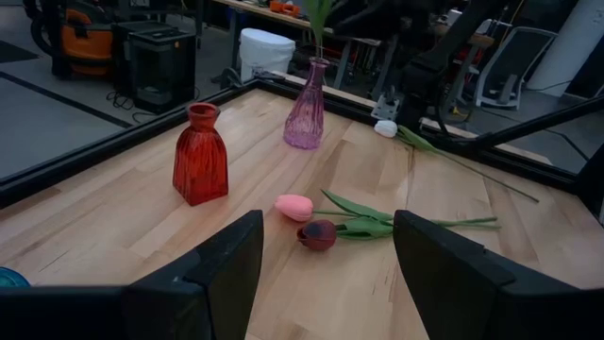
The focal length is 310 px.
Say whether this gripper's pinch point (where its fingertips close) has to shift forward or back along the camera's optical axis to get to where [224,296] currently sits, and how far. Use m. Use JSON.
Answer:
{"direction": "back", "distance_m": 0.041}

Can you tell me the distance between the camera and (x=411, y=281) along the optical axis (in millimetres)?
92

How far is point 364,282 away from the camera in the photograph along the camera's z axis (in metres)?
0.321

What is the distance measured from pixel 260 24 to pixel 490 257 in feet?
10.700

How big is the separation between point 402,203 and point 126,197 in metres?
0.369

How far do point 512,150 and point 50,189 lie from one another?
0.859 metres

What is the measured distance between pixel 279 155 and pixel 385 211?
189 millimetres

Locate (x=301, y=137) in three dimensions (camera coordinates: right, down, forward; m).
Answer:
(-0.004, -0.061, 0.526)

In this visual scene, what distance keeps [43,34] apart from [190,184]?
3.243 meters

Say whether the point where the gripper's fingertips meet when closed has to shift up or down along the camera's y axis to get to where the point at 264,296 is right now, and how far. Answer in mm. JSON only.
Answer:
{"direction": "down", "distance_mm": 96}

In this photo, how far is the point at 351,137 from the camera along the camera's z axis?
0.622 m

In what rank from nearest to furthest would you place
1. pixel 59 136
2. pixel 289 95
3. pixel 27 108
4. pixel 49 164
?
pixel 49 164, pixel 289 95, pixel 59 136, pixel 27 108

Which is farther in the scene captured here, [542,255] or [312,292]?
[542,255]

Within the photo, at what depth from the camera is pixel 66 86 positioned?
2364 millimetres

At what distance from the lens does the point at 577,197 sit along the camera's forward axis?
1.977 feet

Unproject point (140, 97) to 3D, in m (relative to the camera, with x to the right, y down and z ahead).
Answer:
(-1.246, -0.570, 2.309)

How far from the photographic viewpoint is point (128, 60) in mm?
2227

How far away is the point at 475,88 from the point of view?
280.4cm

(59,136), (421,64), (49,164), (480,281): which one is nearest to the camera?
(480,281)

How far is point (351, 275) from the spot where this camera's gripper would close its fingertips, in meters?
0.238

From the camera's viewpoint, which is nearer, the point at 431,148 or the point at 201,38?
the point at 431,148

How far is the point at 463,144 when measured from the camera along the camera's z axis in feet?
2.125

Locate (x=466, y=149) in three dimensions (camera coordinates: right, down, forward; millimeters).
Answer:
(347, -49, 648)

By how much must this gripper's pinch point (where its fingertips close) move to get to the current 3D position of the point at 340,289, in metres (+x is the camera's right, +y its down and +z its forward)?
(0.026, 0.099, 0.198)

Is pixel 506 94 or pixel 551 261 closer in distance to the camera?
pixel 551 261

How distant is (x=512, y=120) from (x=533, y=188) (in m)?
3.550

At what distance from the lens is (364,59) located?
3.334 metres
